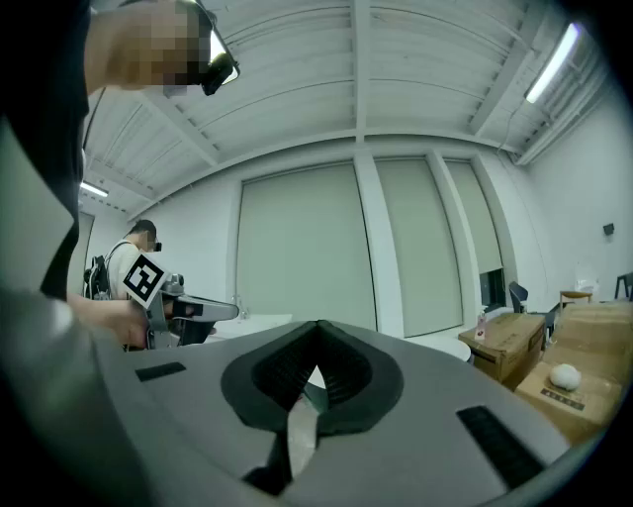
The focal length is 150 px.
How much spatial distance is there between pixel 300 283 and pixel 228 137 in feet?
6.842

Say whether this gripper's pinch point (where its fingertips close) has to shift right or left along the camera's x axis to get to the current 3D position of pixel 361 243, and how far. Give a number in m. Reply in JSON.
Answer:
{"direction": "right", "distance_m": 0.489}

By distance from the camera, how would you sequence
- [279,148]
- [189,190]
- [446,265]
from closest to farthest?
1. [446,265]
2. [279,148]
3. [189,190]

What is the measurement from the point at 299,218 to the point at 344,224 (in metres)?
0.545

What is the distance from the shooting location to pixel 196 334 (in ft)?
0.702

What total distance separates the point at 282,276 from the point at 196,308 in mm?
1471

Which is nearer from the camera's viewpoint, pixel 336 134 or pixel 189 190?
pixel 336 134

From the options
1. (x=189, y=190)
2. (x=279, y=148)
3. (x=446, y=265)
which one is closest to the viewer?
(x=446, y=265)

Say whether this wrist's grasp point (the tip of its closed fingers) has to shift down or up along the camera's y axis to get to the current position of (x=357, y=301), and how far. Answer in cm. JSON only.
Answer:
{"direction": "down", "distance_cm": 48.1}

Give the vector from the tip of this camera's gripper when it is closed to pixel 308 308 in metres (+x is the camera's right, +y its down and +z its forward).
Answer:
(-0.091, 0.575, 1.424)

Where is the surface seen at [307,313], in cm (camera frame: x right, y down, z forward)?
(-10.9, 68.1, 152.1)

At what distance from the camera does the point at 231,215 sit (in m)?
1.775

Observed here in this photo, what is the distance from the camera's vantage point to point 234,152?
67.14 inches

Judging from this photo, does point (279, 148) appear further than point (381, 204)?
Yes

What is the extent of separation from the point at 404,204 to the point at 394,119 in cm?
108.8

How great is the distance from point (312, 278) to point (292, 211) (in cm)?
85.1

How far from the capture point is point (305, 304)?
1543 millimetres

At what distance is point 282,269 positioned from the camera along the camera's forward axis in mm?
1661

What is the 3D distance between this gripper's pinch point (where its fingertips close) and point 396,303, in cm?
142.3

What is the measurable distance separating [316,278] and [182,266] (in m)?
1.973

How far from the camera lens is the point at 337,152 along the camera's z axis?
165.0cm

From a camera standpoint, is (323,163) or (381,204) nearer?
(381,204)

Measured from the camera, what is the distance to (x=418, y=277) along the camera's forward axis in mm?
1404

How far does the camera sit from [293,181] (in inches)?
73.97

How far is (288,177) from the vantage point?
6.253 ft

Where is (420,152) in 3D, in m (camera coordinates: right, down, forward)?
(1.407, -1.318, 1.569)

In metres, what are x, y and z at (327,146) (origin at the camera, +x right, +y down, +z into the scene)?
(0.135, -1.319, 1.665)
